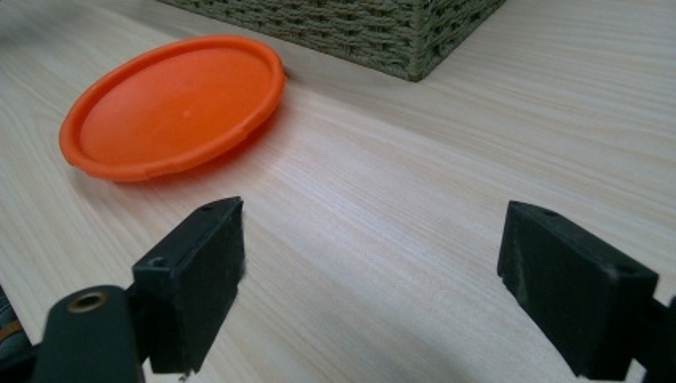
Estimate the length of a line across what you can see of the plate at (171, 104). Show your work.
Real size ≈ 14.6 cm
Edges: (64, 156), (281, 62)
Apparent size = √((281 - 64)² + (156 - 62)²) = 236 px
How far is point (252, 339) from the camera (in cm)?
14.5
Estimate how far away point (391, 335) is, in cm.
13.8
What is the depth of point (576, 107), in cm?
20.2
